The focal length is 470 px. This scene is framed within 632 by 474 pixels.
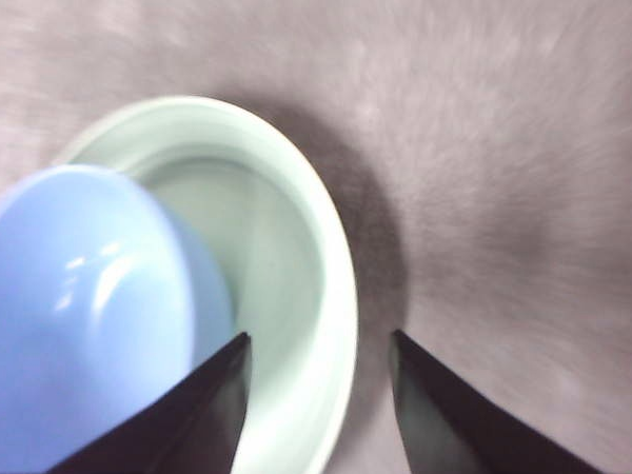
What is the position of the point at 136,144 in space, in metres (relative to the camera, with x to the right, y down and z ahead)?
(-0.095, -0.049, 0.253)

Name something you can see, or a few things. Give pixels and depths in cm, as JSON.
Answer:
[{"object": "bowl", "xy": [79, 308], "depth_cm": 23.2}, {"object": "plate", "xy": [290, 255], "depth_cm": 19.9}]

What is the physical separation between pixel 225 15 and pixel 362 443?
0.223 m

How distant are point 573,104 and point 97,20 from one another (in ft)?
0.922

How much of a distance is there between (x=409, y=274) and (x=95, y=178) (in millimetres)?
133

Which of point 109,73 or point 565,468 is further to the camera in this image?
point 109,73

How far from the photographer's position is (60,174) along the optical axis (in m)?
0.197

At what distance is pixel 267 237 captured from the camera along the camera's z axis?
0.210 metres

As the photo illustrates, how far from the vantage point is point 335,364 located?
185mm

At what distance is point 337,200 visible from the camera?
0.209 metres

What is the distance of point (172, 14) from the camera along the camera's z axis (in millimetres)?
275

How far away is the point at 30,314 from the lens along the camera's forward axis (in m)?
0.225

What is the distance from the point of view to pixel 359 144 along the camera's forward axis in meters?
0.209

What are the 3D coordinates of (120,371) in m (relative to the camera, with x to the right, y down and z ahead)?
(-0.091, 0.063, 0.224)

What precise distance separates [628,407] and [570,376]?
1.8 cm

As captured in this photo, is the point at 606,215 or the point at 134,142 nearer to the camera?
the point at 606,215

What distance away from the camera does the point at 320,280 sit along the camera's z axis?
0.196 metres

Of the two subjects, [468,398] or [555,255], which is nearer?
[468,398]
